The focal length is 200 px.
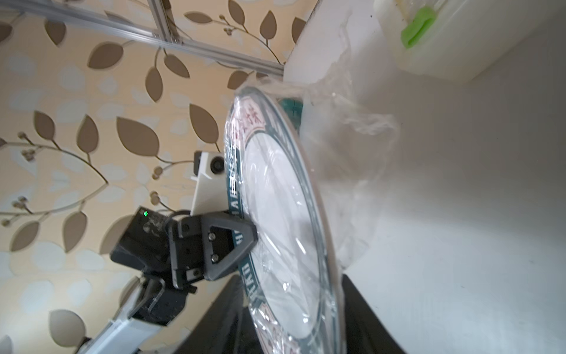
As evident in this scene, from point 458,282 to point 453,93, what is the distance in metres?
0.158

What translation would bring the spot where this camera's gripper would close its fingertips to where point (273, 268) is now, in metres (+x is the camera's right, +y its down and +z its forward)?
(-0.010, 0.017, 0.057)

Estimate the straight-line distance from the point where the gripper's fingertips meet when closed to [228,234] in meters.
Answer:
0.151

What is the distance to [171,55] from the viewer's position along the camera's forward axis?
72.8cm

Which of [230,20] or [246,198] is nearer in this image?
[246,198]

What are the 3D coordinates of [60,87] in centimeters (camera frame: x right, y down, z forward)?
(-70.9, -25.4, 62.3)

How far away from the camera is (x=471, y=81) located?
0.560 feet

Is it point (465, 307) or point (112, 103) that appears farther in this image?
point (112, 103)

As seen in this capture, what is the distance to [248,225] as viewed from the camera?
17.7 cm

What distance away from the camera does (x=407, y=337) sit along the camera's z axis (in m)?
0.211

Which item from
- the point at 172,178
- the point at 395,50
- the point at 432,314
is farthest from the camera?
the point at 172,178

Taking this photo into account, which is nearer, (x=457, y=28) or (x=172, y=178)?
(x=457, y=28)

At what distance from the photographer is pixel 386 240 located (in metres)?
0.243

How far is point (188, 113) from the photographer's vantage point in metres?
0.736

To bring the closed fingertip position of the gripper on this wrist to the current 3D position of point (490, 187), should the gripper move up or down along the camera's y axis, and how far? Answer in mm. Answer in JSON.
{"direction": "up", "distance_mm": 41}

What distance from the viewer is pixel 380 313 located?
24.6 centimetres

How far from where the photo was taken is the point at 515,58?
0.482ft

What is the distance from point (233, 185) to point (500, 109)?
0.742ft

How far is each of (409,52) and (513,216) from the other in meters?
0.134

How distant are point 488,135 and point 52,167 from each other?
98.4 cm

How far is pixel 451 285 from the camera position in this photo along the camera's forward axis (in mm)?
176

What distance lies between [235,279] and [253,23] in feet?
2.404

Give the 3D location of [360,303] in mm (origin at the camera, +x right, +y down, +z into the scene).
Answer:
(28, 45, 75)

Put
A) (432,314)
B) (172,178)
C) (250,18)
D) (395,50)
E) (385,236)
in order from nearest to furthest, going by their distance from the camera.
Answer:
(395,50), (432,314), (385,236), (250,18), (172,178)

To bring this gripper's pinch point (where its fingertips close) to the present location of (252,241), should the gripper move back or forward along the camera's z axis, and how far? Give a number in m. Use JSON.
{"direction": "forward", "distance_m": 0.079}

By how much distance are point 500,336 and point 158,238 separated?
0.335 meters

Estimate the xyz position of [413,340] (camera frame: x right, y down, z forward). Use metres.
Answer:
(0.132, 0.160, 0.205)
